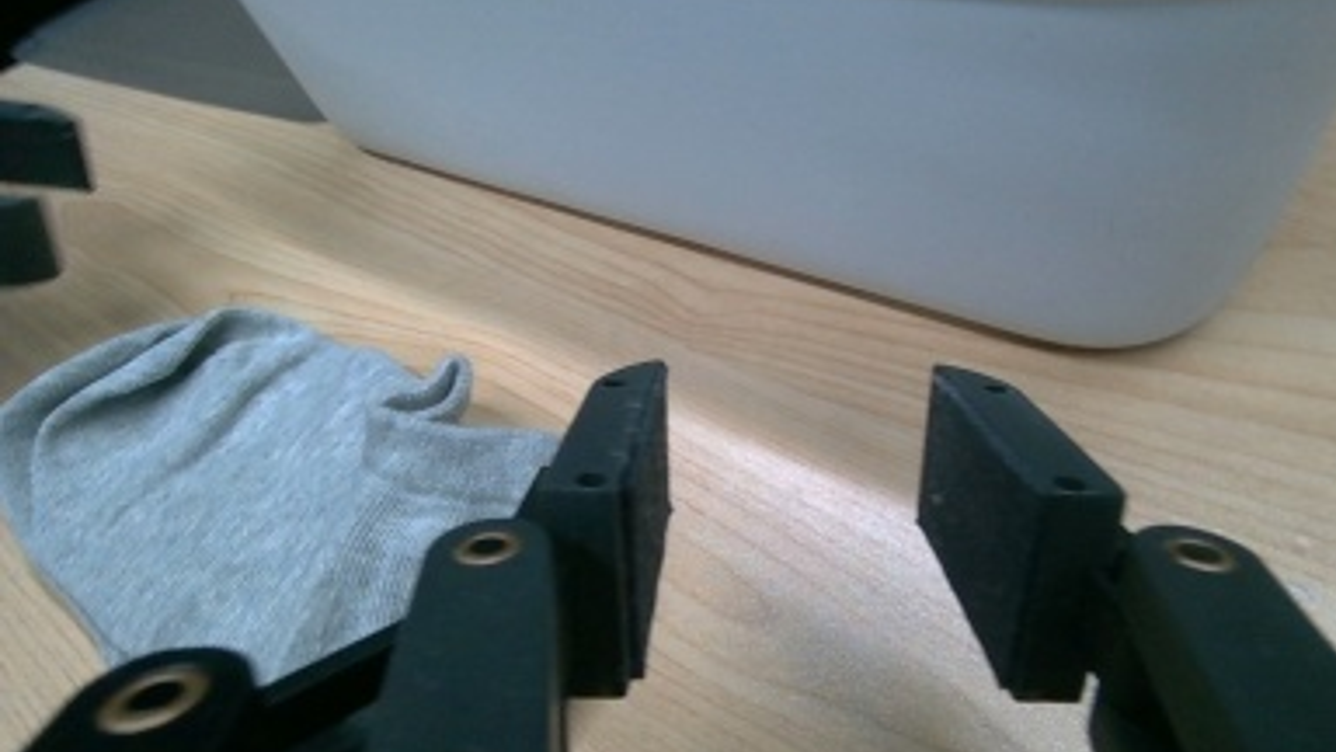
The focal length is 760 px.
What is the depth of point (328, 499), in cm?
16.1
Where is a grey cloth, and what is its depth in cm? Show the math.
Pixel: (241, 468)
Edge pixels: (52, 580), (469, 371)
Size in pixels = √((469 - 52)² + (580 - 371)²) = 466 px
Physical size ≈ 10.0 cm
Distance = focal length × physical size / size in pixels = 760 × 10.0 / 466 = 16.3 cm
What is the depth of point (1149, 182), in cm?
11.9
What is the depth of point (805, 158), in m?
0.152
